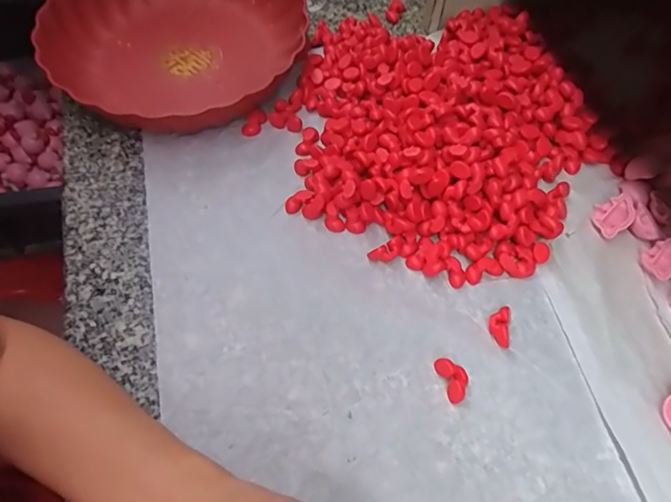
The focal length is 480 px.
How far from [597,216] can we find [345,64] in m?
0.267

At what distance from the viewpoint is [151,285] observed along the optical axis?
373 millimetres

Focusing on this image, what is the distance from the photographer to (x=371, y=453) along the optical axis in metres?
0.316

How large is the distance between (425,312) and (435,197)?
0.098 m

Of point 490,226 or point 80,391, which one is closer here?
point 80,391

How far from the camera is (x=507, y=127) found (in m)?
0.407

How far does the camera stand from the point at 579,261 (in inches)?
15.03

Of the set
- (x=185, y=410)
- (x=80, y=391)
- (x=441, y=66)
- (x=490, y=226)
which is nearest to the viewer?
(x=80, y=391)

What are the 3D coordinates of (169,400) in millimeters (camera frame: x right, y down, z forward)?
(-115, 104, 332)

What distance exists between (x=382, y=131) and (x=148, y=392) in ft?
0.911

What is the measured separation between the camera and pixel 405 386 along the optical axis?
0.342 metres

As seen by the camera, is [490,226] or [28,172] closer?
[490,226]

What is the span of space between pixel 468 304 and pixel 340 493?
0.543 ft

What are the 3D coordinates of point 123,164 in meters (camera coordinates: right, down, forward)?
(-0.190, -0.078, 0.429)

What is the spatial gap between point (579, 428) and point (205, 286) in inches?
11.41

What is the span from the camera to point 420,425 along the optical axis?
328 millimetres

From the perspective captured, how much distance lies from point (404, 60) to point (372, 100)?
0.050 m

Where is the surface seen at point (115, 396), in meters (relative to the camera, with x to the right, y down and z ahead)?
(-0.131, 0.087, 0.287)

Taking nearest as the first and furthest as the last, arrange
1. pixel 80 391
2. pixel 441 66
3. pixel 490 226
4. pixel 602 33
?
1. pixel 80 391
2. pixel 490 226
3. pixel 441 66
4. pixel 602 33

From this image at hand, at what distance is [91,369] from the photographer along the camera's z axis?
0.298 meters

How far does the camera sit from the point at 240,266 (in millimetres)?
385

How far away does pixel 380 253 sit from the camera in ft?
1.252

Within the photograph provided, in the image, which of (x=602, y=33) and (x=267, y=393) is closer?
(x=267, y=393)
